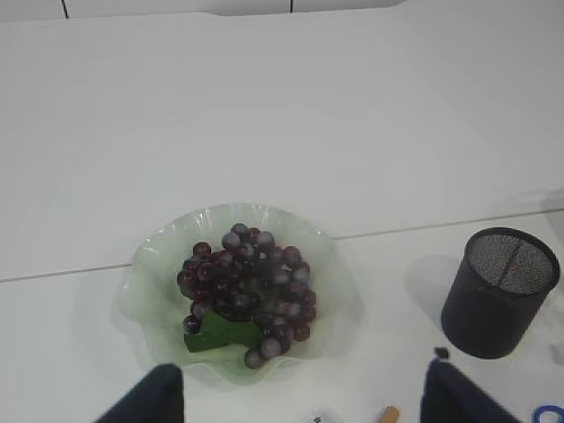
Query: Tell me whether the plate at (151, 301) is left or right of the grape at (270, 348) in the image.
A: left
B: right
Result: A
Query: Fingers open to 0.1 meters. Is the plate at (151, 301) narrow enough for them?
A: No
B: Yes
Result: A
